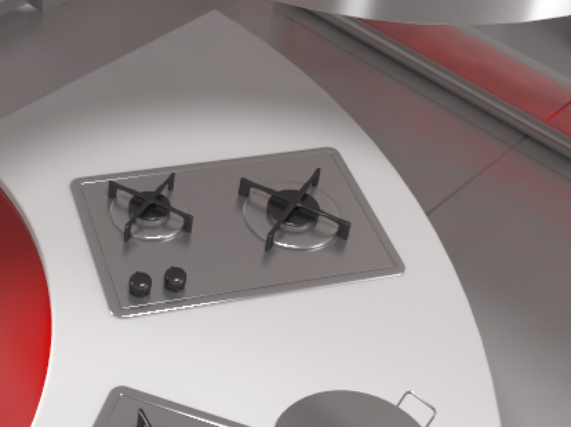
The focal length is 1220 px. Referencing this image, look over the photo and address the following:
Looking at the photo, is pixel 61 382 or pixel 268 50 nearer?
pixel 61 382

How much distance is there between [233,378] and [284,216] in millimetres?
301

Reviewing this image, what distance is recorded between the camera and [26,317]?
1972 millimetres

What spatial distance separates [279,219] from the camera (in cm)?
185

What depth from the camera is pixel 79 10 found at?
380 cm

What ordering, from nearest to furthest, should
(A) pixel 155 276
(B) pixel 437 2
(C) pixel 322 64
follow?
1. (B) pixel 437 2
2. (A) pixel 155 276
3. (C) pixel 322 64

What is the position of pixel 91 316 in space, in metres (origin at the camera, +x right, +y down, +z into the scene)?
(-0.27, 0.14, 1.70)

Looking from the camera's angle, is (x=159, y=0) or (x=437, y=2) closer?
(x=437, y=2)

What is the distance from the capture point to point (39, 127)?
1.99 m

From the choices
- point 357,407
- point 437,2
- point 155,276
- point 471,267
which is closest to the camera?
point 437,2

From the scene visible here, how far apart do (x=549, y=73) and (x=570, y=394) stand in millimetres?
818

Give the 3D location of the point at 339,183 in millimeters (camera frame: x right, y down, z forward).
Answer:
(87, -48, 1977)

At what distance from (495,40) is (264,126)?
4.37ft

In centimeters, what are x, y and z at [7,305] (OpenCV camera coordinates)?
(-47, 16, 205)

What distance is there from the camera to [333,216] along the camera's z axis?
1.87 m

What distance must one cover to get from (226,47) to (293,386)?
786 millimetres

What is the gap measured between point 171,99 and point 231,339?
54 cm

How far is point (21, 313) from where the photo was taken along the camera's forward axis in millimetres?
1998

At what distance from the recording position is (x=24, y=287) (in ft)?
6.36

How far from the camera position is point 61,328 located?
1.68m

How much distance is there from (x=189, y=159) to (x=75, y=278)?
33 centimetres

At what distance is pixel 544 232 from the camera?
10.9 feet
